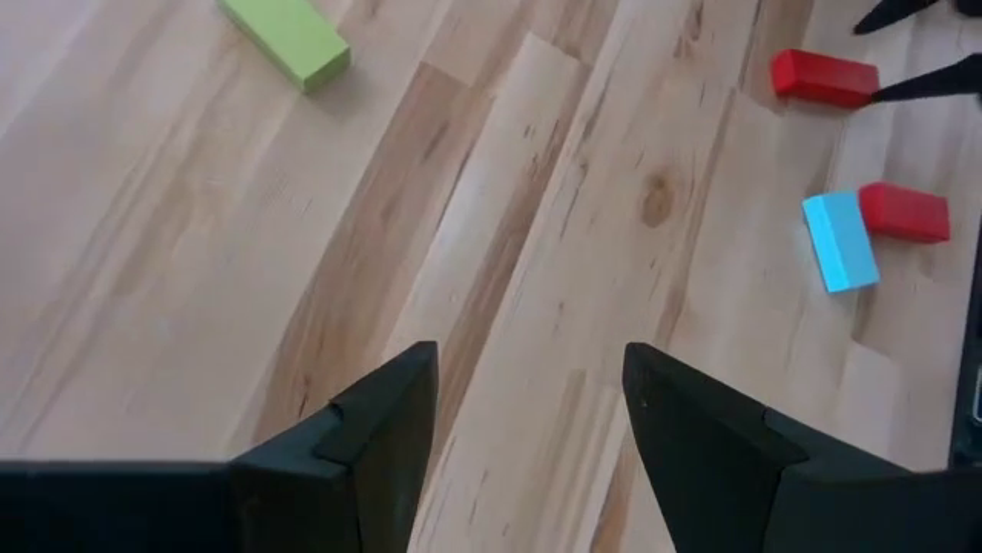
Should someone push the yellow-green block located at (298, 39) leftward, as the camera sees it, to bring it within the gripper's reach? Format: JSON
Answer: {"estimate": "no"}
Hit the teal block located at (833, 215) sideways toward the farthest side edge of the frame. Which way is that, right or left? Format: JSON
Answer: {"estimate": "left"}
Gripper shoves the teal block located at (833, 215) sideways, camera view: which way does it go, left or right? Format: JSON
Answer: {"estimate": "right"}
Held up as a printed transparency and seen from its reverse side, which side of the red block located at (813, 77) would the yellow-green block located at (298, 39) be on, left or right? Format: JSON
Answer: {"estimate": "right"}
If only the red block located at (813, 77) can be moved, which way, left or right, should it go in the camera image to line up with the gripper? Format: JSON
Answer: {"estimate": "left"}
